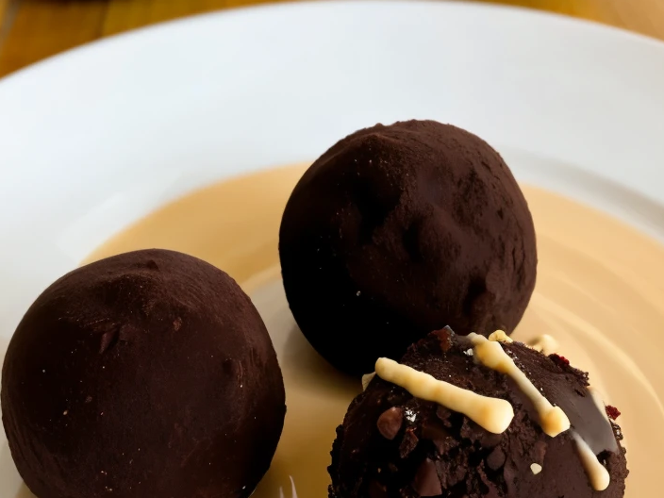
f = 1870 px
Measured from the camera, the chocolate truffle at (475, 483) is 25 cm away.
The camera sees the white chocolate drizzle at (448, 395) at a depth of 26 cm.
